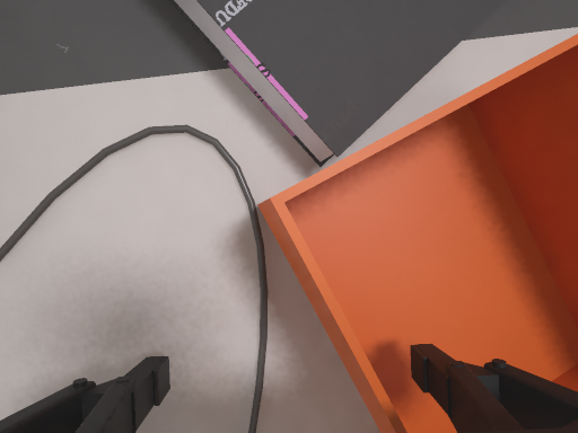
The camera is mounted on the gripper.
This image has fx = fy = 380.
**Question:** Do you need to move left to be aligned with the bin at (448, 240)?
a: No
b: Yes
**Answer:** a

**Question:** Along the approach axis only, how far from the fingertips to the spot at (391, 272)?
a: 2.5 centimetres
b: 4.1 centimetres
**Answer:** a

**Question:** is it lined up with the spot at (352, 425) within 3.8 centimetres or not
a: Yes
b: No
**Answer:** b

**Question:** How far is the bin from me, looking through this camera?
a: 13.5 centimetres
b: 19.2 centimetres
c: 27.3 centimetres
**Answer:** b

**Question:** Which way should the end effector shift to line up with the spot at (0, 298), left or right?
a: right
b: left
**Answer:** b

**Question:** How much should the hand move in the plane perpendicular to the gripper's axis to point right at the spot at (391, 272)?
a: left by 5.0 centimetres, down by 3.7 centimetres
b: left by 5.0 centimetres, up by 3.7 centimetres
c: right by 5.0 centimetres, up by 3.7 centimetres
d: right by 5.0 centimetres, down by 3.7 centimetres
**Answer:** c

